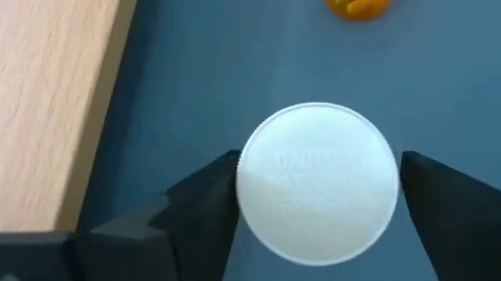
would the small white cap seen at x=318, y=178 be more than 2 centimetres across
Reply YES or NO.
YES.
